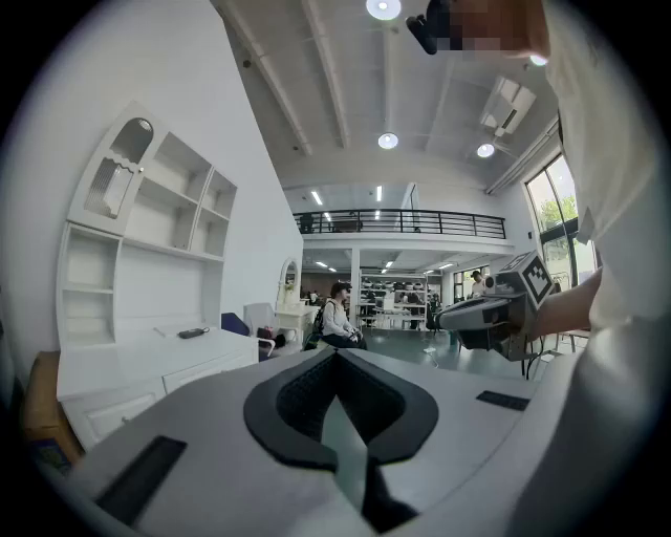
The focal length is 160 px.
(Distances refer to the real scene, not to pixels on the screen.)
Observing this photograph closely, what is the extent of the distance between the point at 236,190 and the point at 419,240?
4.72 meters

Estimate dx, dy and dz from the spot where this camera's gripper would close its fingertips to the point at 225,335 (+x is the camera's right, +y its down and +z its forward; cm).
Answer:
(-76.7, 41.0, 80.5)

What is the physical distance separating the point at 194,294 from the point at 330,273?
6.06m

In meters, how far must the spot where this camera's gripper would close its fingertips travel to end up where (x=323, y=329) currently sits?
2.07

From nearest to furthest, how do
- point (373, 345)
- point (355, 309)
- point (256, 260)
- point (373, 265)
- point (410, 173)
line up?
point (256, 260), point (373, 345), point (355, 309), point (410, 173), point (373, 265)

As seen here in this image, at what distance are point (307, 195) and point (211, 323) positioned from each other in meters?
5.83

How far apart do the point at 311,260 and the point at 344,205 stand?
2.68 m

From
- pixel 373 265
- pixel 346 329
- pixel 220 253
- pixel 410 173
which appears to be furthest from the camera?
pixel 373 265

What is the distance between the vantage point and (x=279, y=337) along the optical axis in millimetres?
1781

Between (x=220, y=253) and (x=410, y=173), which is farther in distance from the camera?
(x=410, y=173)

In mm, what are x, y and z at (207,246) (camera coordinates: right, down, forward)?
(-1070, -176, 1095)

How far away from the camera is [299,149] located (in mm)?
4645

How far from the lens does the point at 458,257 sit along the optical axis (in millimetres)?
5211

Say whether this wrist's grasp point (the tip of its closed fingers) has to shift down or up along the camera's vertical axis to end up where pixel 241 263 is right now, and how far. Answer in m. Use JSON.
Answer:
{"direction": "up", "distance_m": 0.100}

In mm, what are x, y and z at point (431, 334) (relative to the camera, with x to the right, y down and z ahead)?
(2683, 1858, 3868)

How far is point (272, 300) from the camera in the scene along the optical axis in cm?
210.8

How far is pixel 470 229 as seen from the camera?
4.27 meters

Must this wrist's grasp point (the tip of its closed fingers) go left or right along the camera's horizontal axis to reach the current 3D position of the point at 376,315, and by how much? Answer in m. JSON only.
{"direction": "right", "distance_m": 1.158}

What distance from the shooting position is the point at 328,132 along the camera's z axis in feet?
13.93

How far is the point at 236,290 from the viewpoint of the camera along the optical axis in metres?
1.46

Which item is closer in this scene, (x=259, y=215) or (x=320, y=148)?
(x=259, y=215)

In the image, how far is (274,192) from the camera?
2051 mm

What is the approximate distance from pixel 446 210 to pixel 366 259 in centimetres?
341.0

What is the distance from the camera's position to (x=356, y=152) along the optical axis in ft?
15.55

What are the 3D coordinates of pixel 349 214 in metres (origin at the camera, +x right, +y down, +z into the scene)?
(0.463, -1.830, 5.200)

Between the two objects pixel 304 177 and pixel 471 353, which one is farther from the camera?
pixel 304 177

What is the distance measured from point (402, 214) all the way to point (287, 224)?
13.076ft
